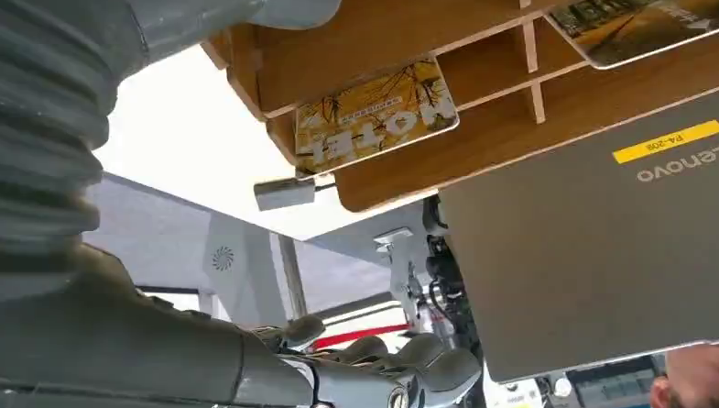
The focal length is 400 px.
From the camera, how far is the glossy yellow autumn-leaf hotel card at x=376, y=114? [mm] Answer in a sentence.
The glossy yellow autumn-leaf hotel card at x=376, y=114 is at a depth of 136 mm.

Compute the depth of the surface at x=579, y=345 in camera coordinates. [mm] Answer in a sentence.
Measured from the camera, the surface at x=579, y=345 is 258 mm away.

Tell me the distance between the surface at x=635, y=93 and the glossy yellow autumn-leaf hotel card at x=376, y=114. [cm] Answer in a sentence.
From the surface at x=635, y=93 to the glossy yellow autumn-leaf hotel card at x=376, y=114 it is 11.2 cm.

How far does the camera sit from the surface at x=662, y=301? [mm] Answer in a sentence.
From where the picture was taken, the surface at x=662, y=301 is about 252 mm away.

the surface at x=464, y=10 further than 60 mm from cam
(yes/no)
Yes

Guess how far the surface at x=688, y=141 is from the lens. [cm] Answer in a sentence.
Looking through the camera, the surface at x=688, y=141 is about 30.0 cm away.

